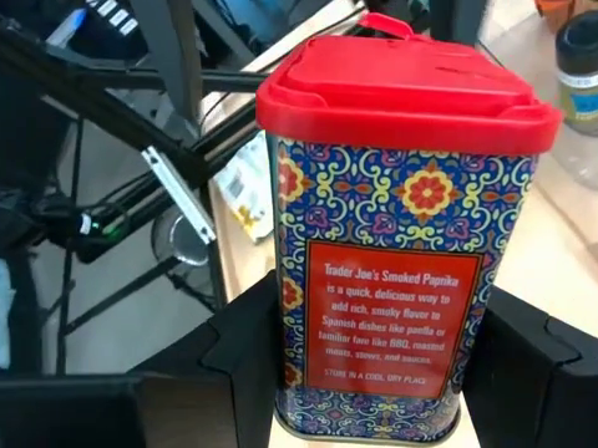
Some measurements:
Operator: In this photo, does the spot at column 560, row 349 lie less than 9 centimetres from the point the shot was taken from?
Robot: yes
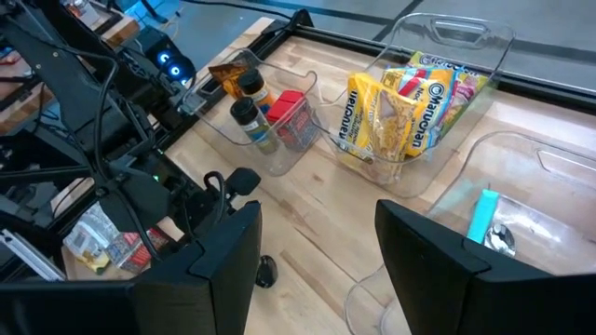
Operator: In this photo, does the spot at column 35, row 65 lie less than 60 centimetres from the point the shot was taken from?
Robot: yes
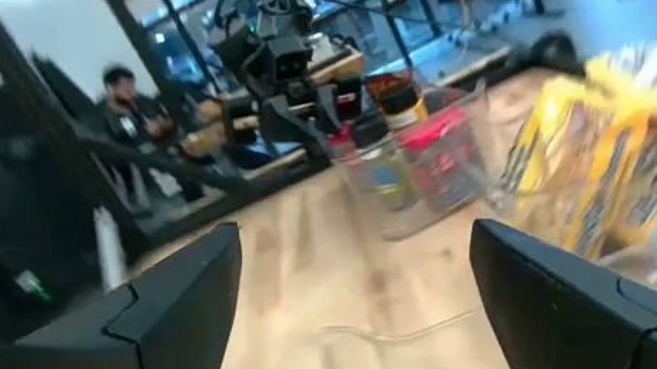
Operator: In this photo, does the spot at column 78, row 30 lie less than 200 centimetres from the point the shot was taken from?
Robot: no
